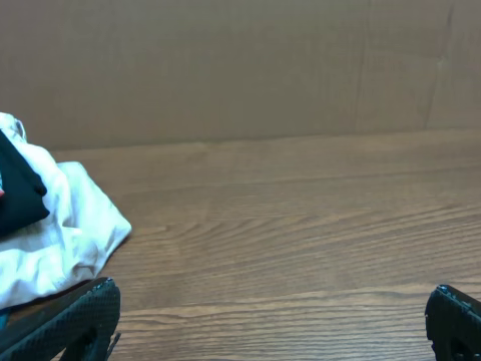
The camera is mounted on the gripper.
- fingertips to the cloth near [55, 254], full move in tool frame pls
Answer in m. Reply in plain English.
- The fingertips will meet the cloth near [55, 254] after a gripper-frame move of 0.197 m to the left, 0.114 m down and 0.160 m forward.
